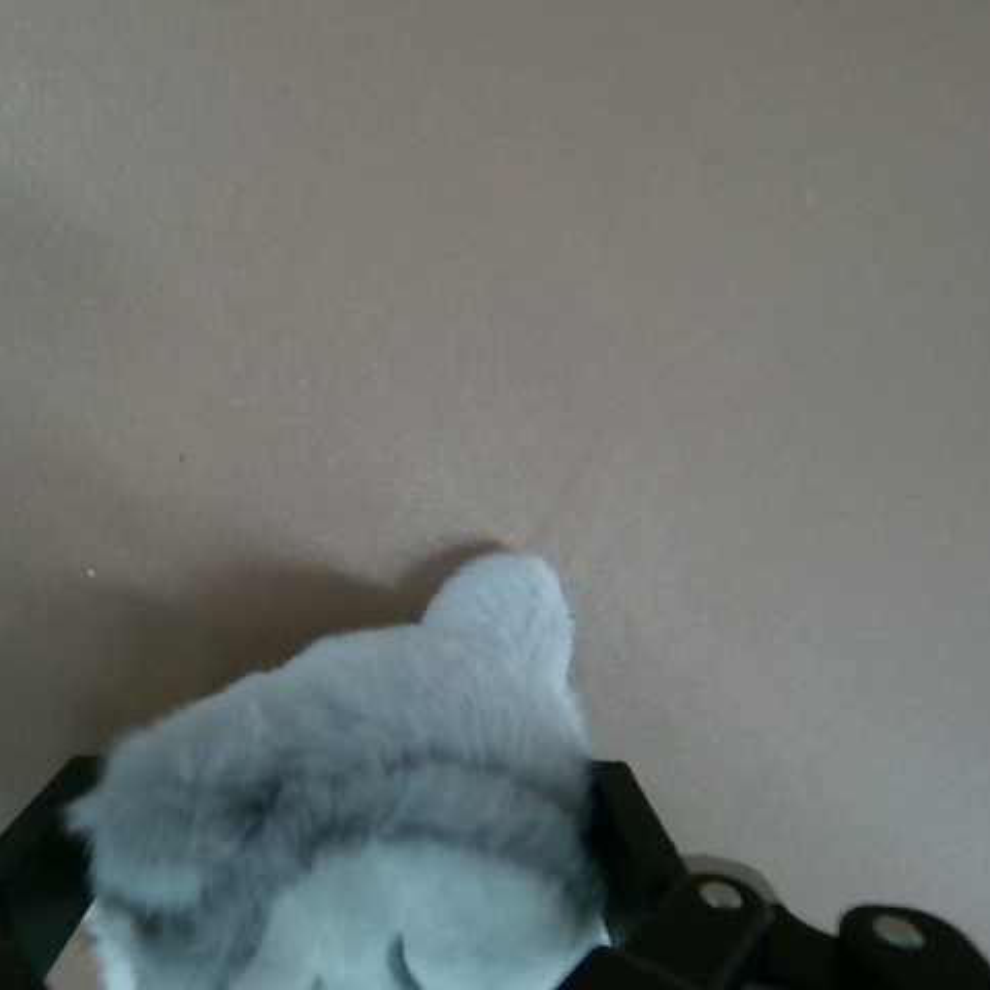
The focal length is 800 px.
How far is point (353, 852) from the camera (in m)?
0.126
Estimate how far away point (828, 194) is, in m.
0.187
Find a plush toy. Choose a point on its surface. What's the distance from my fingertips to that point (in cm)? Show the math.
Where the fingertips would meet: at (350, 806), depth ≈ 16.4 cm
Plush toy: at (359, 819), depth ≈ 12.7 cm
Ahead = object depth − fingertip depth = 12.7 − 16.4 = -3.7 cm
Right of the fingertips ≈ 0.4 cm
Down from the fingertips ≈ -1.2 cm
Total distance = √(ahead² + right² + down²) = √((-3.7)² + 0.4² + (-1.2)²) = 3.9 cm
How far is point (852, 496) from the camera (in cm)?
19.9
